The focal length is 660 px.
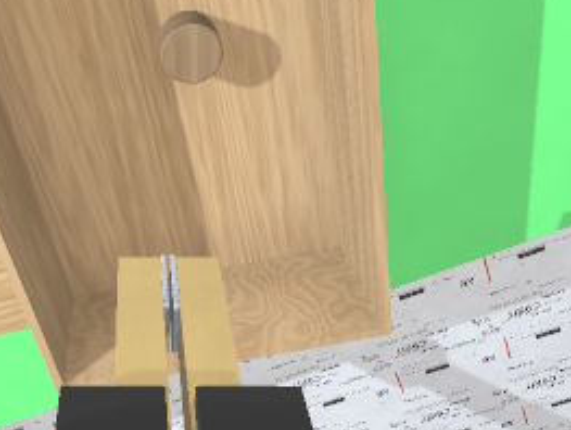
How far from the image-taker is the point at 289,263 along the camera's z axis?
0.383 m

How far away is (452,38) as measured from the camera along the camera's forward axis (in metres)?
0.342

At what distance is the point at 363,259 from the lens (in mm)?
342

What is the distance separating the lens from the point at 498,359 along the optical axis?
1.459 m

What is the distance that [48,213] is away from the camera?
34.2cm

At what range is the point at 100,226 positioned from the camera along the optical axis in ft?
1.158
